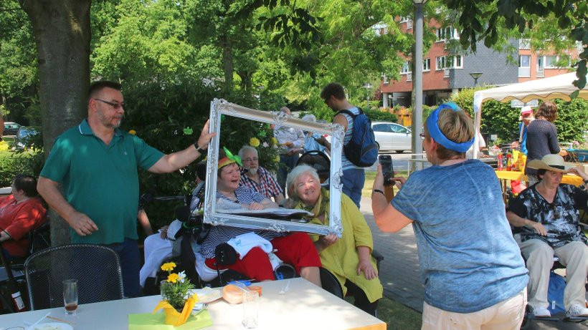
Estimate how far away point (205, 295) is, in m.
3.04
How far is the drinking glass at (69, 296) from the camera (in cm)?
280.9
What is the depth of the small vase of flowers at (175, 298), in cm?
272.5
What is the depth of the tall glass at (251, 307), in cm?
267.8
